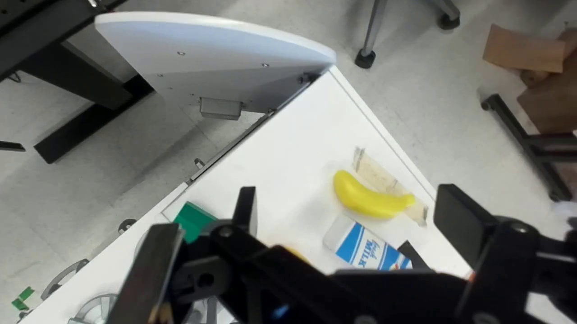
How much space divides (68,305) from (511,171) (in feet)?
5.191

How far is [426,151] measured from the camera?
1326 millimetres

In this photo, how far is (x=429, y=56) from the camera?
1.327m

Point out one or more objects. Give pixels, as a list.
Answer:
- orange toy (295, 253)

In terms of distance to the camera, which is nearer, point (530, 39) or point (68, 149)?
point (68, 149)

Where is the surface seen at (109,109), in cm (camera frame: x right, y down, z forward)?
(-57.5, -17.1, 106.2)

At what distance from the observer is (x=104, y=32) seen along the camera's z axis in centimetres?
33.6

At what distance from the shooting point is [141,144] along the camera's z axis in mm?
1107

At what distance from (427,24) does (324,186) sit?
1225 millimetres

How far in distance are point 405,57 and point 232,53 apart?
111.2 cm

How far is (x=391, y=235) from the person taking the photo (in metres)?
0.395

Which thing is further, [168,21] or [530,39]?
[530,39]

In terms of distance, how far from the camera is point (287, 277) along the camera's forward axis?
0.086m

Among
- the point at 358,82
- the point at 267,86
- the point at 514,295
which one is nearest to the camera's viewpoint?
the point at 514,295

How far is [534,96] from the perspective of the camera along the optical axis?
131.4 cm

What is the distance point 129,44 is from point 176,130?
2.614 feet

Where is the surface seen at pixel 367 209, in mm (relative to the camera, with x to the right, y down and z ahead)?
(86, 51, 361)

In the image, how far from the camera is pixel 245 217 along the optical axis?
0.413ft
